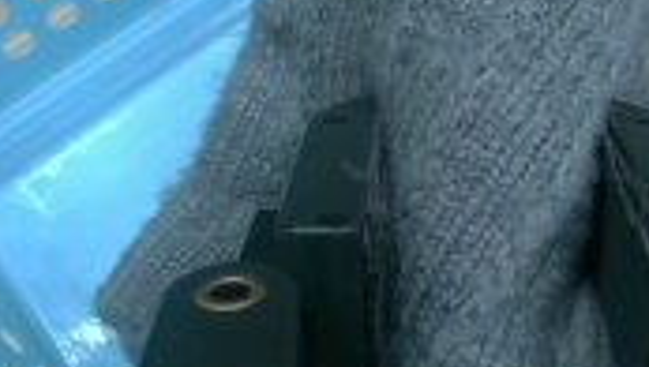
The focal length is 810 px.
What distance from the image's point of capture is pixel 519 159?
8.9 centimetres

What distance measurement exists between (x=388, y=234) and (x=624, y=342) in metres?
0.029

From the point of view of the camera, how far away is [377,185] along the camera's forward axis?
0.301 ft

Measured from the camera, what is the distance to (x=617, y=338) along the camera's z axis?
8.5cm

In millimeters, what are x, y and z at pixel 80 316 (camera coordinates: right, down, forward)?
(-67, 37, 236)

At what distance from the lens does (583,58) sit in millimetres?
90

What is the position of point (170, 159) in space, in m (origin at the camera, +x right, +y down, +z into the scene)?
(-0.045, -0.007, 0.251)

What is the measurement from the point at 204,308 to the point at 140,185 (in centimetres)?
18.0

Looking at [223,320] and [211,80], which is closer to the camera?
[223,320]

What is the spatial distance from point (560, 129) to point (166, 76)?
188 mm

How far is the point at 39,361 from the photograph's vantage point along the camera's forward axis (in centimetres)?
22.3

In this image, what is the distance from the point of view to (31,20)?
242mm

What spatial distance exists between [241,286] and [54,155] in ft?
0.629

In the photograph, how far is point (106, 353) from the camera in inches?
9.12

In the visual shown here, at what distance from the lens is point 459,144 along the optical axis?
0.091m
